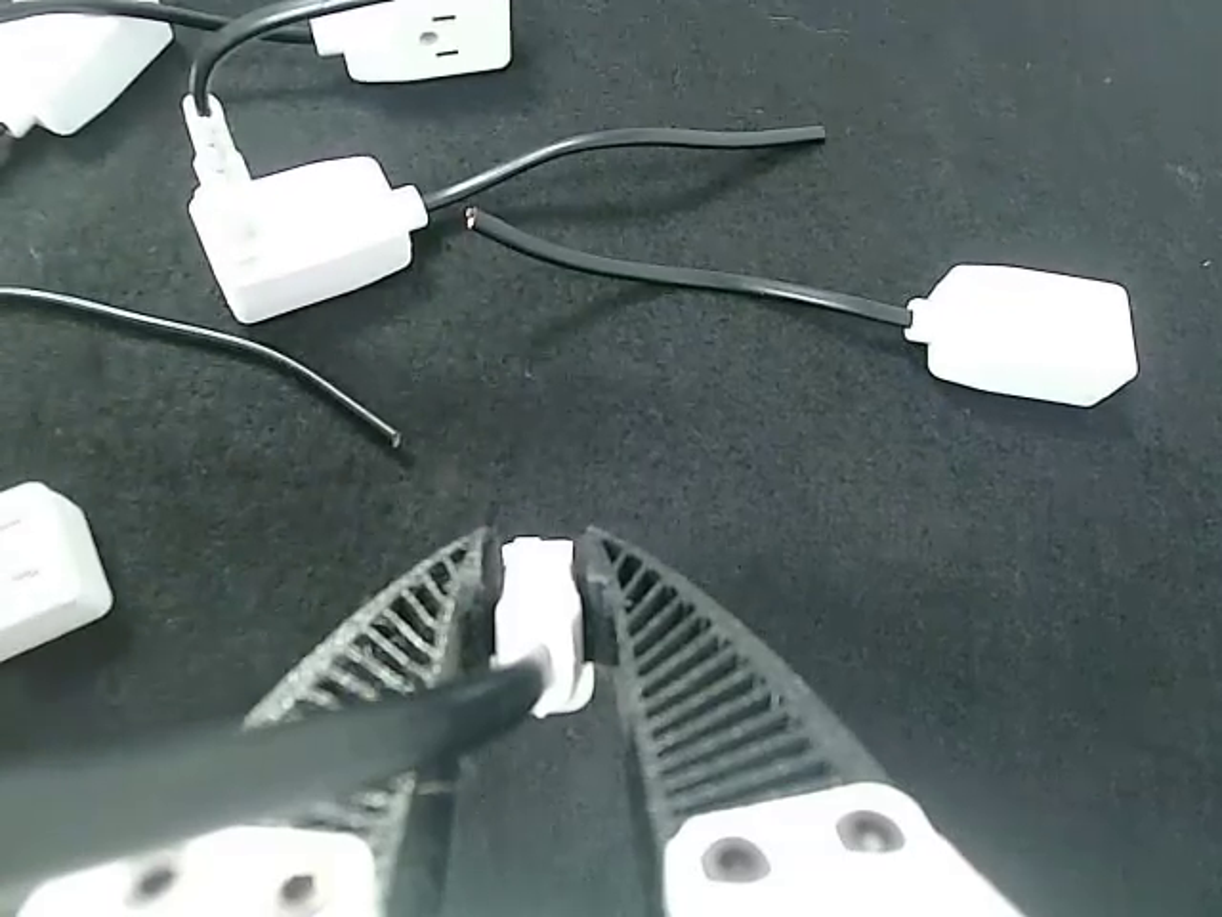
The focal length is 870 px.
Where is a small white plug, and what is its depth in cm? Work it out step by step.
Position in the image: (1020, 333)
Edge pixels: (1014, 394), (1034, 271)
Apparent span = sqrt((1034 - 1014)^2 + (394 - 271)^2) = 125 px
Real span: about 3.2 cm
Depth = focal length * real span / apparent span = 870 * 3.2 / 125 = 22.3 cm
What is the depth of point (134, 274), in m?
0.230
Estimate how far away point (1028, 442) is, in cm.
23.0
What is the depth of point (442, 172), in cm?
25.1
